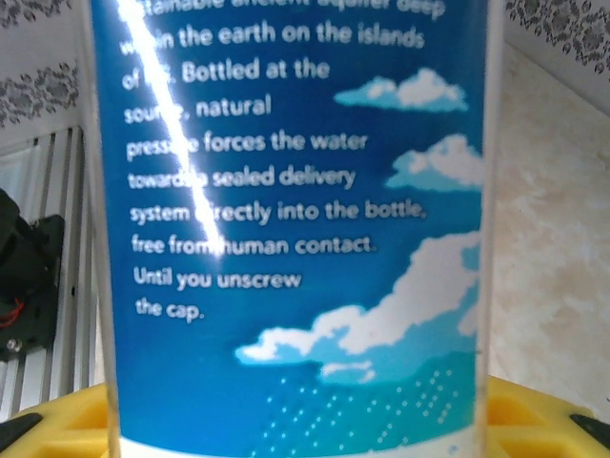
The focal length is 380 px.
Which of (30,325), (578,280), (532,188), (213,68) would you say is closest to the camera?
(213,68)

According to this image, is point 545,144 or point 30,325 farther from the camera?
point 545,144

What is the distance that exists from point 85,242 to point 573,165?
0.647 metres

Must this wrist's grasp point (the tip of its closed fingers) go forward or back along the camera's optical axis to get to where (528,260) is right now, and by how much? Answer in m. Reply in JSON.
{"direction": "forward", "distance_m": 0.304}

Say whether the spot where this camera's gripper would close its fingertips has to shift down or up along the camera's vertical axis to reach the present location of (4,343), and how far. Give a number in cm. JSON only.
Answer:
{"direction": "down", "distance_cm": 8.5}

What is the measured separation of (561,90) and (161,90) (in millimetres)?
666

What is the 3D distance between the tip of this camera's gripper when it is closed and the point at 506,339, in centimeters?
32.8

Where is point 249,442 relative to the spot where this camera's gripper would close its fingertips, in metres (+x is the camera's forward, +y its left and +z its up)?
(-0.040, 0.009, 0.005)

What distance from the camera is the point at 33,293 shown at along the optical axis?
43.8 centimetres

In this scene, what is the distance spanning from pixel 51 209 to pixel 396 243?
2.029 ft

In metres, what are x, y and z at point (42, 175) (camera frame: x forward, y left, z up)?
(0.587, 0.416, 0.092)

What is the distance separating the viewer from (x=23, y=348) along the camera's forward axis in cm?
40.1

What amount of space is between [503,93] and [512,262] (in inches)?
11.90

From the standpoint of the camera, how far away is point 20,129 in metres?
0.629

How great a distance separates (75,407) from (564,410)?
0.086m

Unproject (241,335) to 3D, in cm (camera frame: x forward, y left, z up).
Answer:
(5.4, 0.9, -1.5)

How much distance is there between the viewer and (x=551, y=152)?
48.2 cm

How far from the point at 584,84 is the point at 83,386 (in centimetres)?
74.3

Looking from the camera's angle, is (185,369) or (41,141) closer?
(185,369)

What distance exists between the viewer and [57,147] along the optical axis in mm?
629

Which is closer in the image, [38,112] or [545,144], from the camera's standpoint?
[545,144]

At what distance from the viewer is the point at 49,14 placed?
0.525 metres

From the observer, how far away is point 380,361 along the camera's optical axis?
0.055 metres

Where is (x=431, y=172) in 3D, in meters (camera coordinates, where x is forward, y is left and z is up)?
(0.055, -0.019, 0.009)

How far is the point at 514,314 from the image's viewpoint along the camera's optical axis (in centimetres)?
36.5

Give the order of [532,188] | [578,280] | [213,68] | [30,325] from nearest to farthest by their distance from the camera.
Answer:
1. [213,68]
2. [578,280]
3. [30,325]
4. [532,188]

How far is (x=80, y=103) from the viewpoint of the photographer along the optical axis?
0.632m
